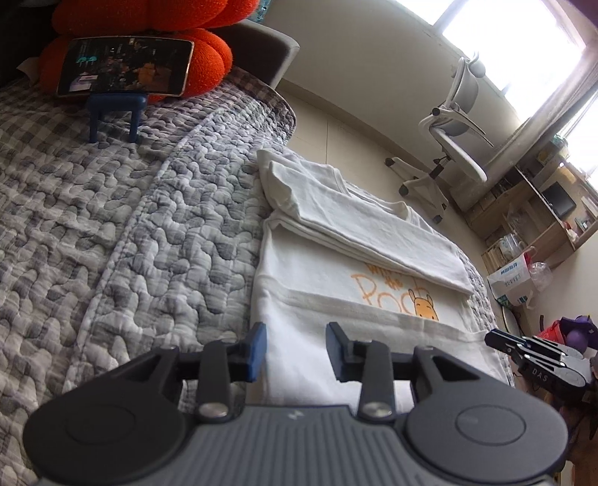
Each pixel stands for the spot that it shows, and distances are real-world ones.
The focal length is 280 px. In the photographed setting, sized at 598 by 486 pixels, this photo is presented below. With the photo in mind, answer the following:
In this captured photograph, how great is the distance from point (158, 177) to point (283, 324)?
18.8 centimetres

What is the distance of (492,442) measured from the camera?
0.133ft

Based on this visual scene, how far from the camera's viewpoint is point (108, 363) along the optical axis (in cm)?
14.1

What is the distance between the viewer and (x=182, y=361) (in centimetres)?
8.9

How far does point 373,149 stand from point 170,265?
6.664 feet

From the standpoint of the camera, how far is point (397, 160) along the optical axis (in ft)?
5.958

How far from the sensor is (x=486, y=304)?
453 millimetres

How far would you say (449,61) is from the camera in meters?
1.458

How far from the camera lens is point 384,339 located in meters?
0.242

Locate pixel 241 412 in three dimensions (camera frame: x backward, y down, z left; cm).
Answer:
(-6.1, 3.6, 1.3)

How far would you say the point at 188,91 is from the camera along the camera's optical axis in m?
0.353

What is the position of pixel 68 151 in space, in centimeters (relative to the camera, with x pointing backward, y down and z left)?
(-21.9, -12.6, 25.6)

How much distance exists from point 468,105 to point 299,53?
4.126ft

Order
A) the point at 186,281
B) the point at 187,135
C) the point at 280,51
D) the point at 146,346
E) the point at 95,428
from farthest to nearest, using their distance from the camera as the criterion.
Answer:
the point at 280,51 > the point at 187,135 > the point at 186,281 > the point at 146,346 > the point at 95,428

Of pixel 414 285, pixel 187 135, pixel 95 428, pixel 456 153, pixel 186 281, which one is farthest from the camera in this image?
pixel 456 153

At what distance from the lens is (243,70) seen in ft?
1.689

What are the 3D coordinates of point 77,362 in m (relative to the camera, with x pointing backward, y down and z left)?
(-0.131, 0.064, 0.140)

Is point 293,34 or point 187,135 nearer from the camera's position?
point 187,135

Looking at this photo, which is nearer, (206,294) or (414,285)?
(206,294)

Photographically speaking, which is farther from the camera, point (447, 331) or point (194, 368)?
point (447, 331)

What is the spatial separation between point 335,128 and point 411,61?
0.837 m

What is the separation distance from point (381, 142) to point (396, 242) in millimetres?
2034

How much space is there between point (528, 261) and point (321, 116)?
179.5cm
